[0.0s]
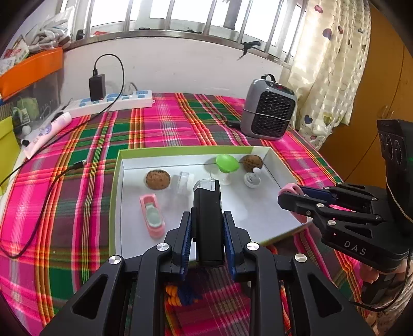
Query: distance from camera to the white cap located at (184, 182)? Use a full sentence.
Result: The depth of the white cap located at (184, 182) is 180 mm.
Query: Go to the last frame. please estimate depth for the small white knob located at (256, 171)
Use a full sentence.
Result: Along the camera's viewing axis, the small white knob located at (256, 171) is 226 mm out.
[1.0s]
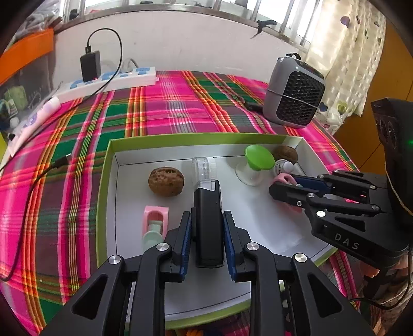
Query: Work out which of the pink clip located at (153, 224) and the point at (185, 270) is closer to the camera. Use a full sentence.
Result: Of the pink clip located at (153, 224) and the point at (185, 270), the lower depth value goes to the point at (185, 270).
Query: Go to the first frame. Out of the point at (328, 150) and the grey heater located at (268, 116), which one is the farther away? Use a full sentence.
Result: Of the point at (328, 150) and the grey heater located at (268, 116), the camera is farther from the point at (328, 150).
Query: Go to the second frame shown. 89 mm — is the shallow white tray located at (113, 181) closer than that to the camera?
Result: Nope
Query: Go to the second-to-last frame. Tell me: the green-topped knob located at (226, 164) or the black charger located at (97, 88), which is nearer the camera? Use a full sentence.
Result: Of the green-topped knob located at (226, 164) and the black charger located at (97, 88), the one in front from the camera's view is the green-topped knob.
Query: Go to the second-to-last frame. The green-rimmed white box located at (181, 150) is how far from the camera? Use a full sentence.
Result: Seen from the camera, the green-rimmed white box located at (181, 150) lies at a depth of 212 mm.
